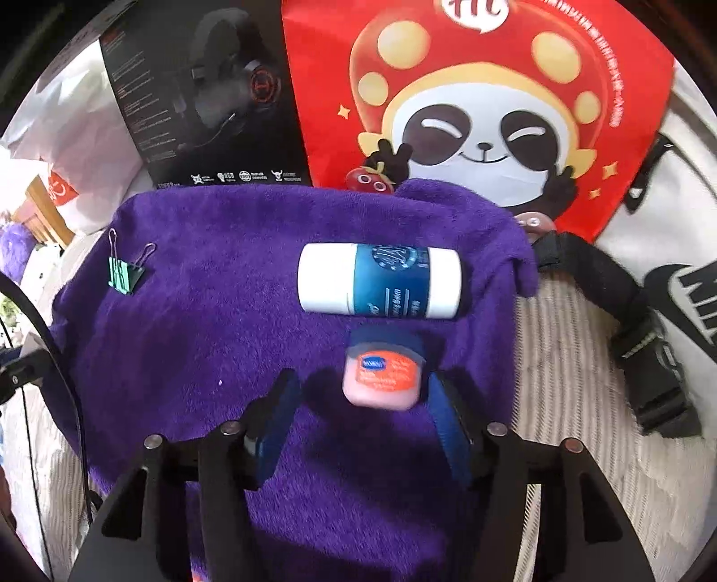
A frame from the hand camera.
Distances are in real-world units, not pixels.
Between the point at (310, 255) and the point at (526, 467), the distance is 120 millimetres.
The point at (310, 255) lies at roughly 127 millimetres from the camera.
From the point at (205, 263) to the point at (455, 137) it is 184 millimetres.
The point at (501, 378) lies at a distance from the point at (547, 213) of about 126 millimetres.
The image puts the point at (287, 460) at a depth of 111 millimetres.
